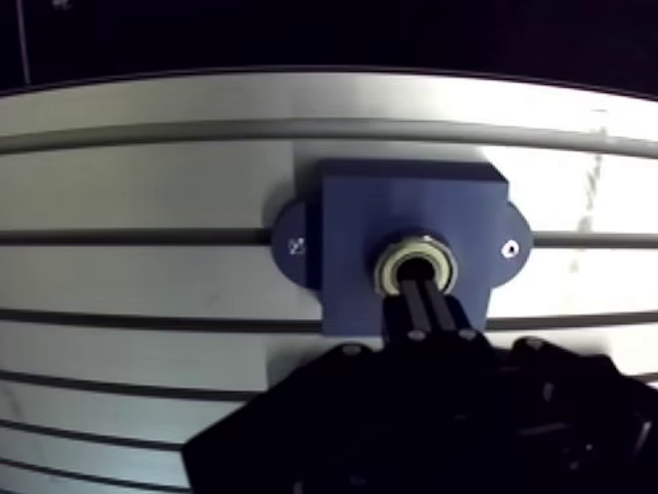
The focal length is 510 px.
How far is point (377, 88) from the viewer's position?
198 millimetres

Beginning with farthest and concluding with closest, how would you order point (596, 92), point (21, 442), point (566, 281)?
point (21, 442)
point (566, 281)
point (596, 92)

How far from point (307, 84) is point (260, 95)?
0.78 inches

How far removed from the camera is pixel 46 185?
0.216 m

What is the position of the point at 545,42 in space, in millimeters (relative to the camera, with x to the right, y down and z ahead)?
(94, -89, 192)

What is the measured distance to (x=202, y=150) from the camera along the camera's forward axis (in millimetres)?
210

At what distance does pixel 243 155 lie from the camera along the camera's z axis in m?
0.212

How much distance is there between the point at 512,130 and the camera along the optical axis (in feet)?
0.688

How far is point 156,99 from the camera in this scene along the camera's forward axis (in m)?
0.199

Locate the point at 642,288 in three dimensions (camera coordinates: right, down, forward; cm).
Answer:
(17.6, 2.3, 24.3)

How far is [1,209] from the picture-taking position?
0.722ft

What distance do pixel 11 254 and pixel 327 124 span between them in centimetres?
18.1

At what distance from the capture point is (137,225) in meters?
0.225

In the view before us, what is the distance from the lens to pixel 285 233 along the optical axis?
0.218 metres

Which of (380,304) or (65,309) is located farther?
(65,309)

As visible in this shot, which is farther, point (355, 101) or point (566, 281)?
point (566, 281)

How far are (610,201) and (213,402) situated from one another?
0.790ft

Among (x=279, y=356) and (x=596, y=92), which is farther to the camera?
(x=279, y=356)

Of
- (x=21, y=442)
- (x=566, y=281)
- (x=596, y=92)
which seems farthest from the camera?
(x=21, y=442)

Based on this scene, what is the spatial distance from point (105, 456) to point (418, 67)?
1.022ft

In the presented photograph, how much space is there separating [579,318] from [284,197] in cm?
17.4

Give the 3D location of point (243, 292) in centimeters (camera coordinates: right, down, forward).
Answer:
(-4.1, 2.2, 24.2)

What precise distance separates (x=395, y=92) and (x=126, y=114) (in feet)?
0.378
